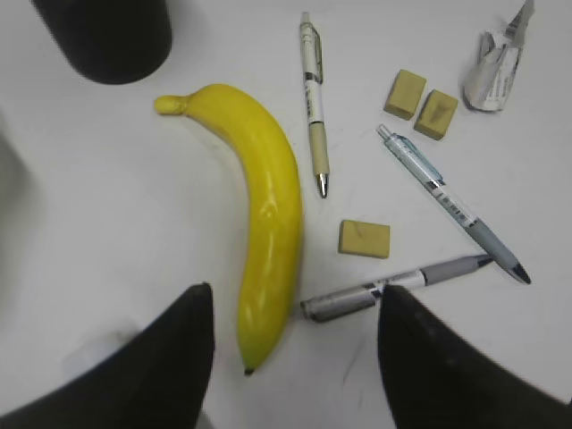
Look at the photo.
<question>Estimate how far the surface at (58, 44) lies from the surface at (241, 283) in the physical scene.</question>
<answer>208 millimetres</answer>
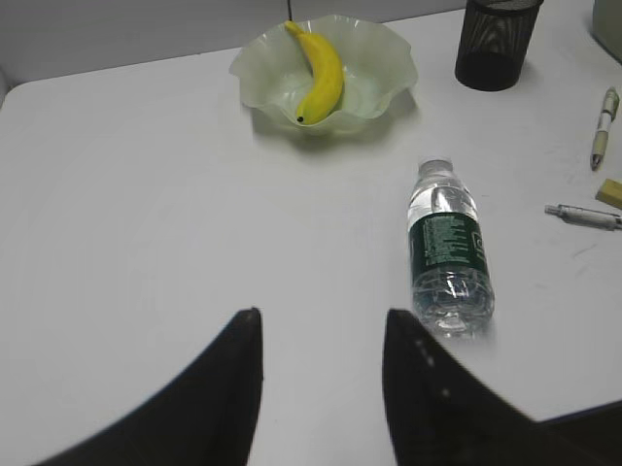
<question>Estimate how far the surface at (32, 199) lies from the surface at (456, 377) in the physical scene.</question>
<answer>534 millimetres</answer>
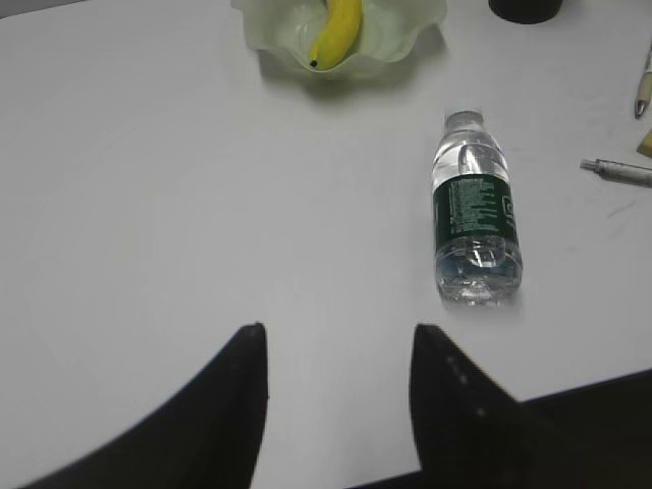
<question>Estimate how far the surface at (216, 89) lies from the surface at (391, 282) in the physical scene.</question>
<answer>282 millimetres</answer>
